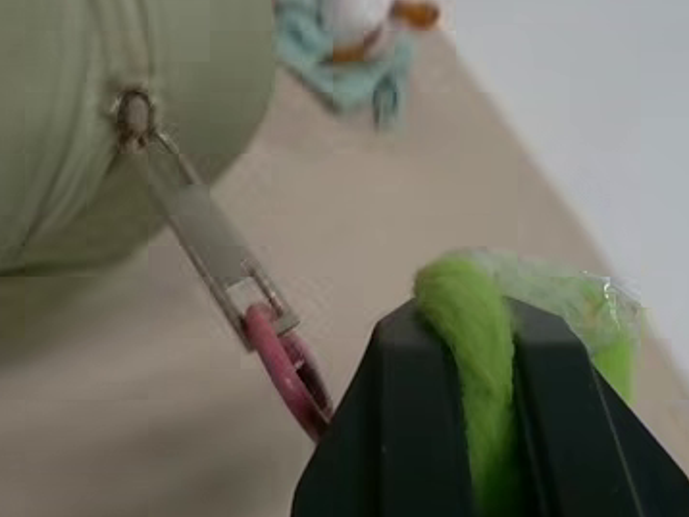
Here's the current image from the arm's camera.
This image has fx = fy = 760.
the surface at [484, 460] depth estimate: 6.9 centimetres.
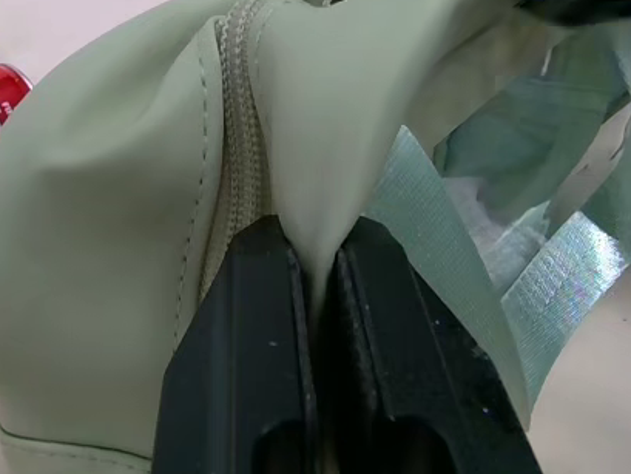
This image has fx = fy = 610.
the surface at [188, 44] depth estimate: 10.9 centimetres.
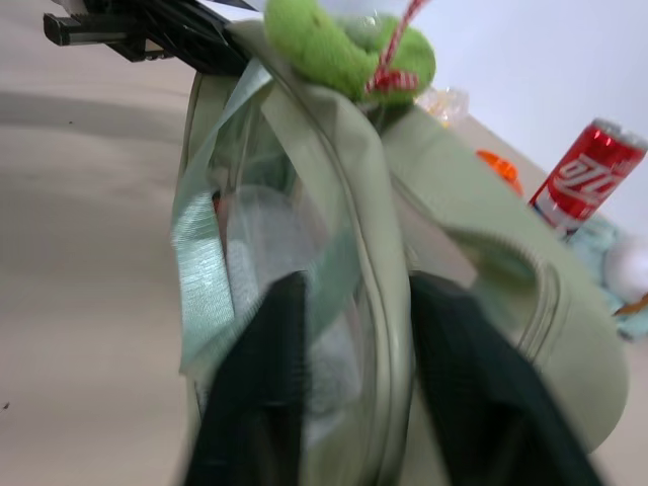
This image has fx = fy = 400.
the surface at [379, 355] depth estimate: 7.7 centimetres.
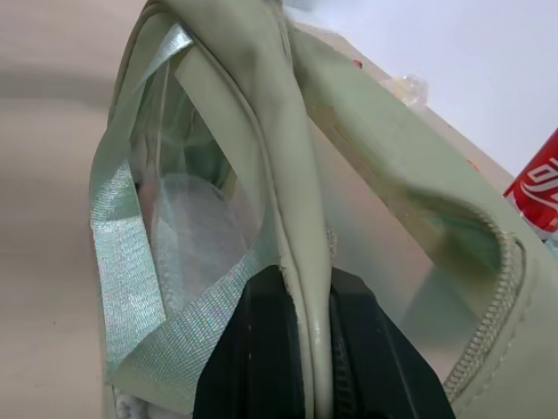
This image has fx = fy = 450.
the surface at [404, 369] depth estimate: 6.3 centimetres.
